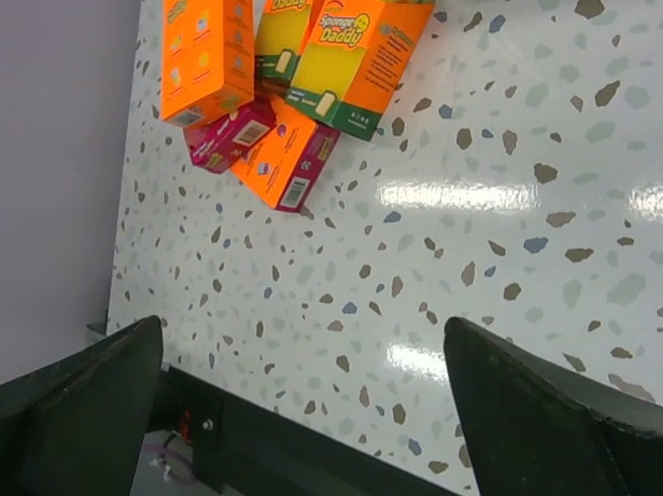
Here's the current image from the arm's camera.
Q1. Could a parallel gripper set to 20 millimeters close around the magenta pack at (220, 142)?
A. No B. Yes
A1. A. No

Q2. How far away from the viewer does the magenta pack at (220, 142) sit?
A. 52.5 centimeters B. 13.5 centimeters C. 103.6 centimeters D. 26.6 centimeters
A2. A. 52.5 centimeters

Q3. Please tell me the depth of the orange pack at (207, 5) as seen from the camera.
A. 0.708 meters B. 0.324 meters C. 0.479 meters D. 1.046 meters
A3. C. 0.479 meters

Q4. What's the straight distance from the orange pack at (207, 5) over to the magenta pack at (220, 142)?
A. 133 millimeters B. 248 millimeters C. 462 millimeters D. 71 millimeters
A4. A. 133 millimeters

